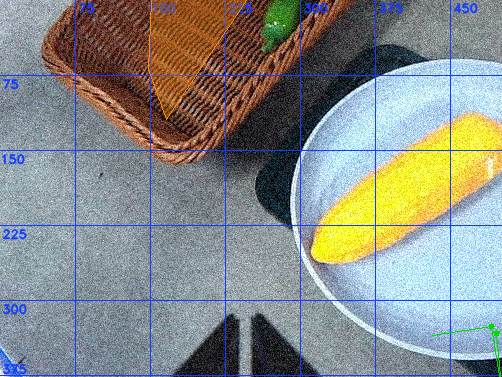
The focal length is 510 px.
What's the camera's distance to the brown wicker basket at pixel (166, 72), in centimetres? 44.2 cm
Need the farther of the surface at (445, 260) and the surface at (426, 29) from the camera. The surface at (426, 29)
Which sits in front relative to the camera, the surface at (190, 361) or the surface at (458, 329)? The surface at (190, 361)
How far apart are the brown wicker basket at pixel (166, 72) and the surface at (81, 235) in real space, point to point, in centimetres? 15.5 cm
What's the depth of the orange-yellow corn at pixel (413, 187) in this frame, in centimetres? 30.7 cm
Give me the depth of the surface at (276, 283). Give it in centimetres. 35.8 cm
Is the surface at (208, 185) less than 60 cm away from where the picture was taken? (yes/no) Yes
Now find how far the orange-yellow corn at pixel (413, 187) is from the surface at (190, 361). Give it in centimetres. 24.1 cm
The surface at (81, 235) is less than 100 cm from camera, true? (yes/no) Yes
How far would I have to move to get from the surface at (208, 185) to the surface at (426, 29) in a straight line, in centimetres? 20.7 cm
